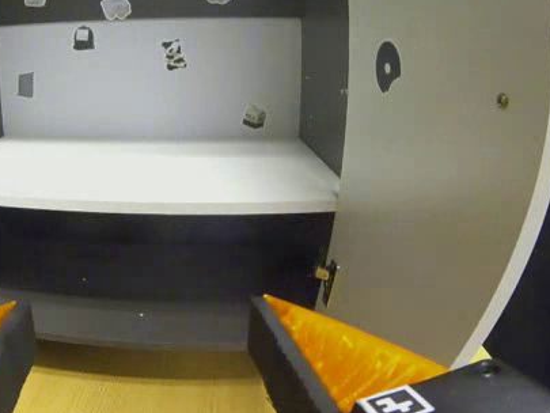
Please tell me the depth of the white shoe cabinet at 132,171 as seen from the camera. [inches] 18.5 in
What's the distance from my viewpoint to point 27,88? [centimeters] 54.7 cm
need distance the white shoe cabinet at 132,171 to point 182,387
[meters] 0.322 m
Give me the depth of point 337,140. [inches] 19.3 in
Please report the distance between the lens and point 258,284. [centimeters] 58.8 cm
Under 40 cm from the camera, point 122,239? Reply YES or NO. NO
